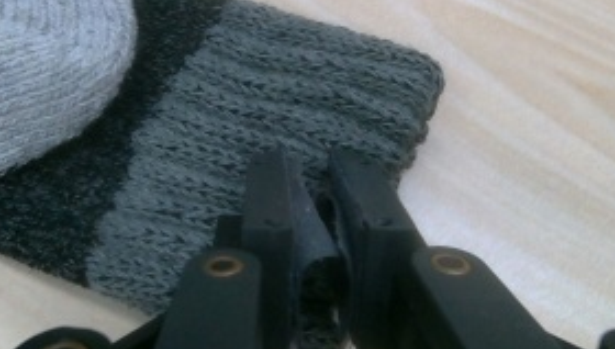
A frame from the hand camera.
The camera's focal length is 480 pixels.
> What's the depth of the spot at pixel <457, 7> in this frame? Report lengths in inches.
Around 5.7 in.
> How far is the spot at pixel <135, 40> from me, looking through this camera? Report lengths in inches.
Its depth is about 4.8 in.
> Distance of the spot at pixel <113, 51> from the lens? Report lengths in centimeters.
That's 11.5 cm.
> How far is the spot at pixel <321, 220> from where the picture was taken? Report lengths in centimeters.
Its depth is about 9.4 cm.
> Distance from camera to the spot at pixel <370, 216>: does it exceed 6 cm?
Yes
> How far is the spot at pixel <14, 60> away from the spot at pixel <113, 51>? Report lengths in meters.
Looks like 0.023 m.
